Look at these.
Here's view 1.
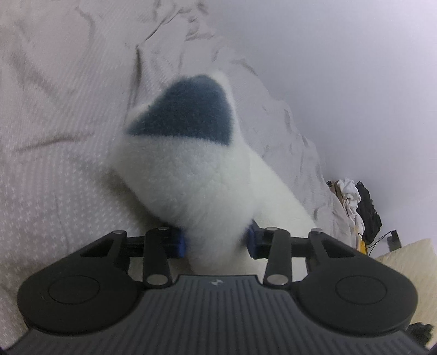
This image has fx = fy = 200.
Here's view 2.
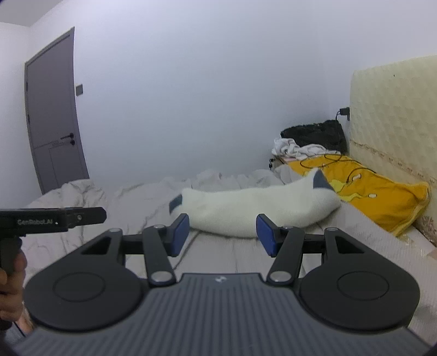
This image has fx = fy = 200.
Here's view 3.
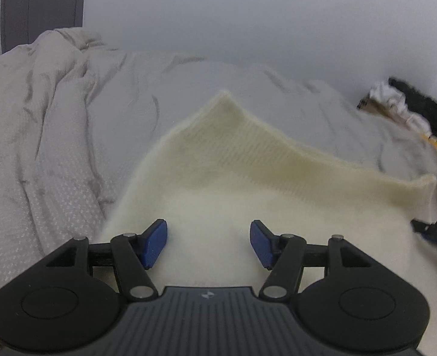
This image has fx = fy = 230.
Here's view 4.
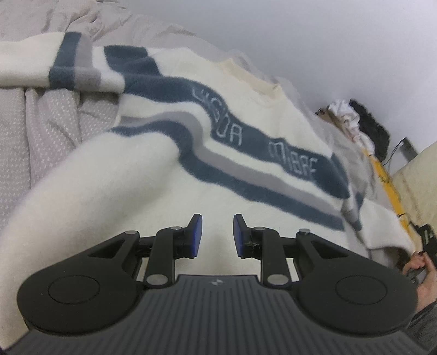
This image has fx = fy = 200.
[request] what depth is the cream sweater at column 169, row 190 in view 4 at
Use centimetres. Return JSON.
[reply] {"estimate_cm": 21.2}
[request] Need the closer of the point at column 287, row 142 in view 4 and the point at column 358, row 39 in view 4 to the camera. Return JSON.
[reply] {"estimate": "point at column 287, row 142 in view 4"}
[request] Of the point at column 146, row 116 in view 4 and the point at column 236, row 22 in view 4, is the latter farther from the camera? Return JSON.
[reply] {"estimate": true}
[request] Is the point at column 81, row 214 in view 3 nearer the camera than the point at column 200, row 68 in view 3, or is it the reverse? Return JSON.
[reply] {"estimate": "point at column 81, row 214 in view 3"}
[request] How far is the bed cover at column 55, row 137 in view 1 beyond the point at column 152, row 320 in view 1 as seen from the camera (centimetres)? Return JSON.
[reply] {"estimate_cm": 10.3}
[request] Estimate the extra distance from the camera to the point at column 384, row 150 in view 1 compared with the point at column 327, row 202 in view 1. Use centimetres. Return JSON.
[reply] {"estimate_cm": 28.0}
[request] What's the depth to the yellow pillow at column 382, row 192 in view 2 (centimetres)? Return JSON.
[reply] {"estimate_cm": 48.4}
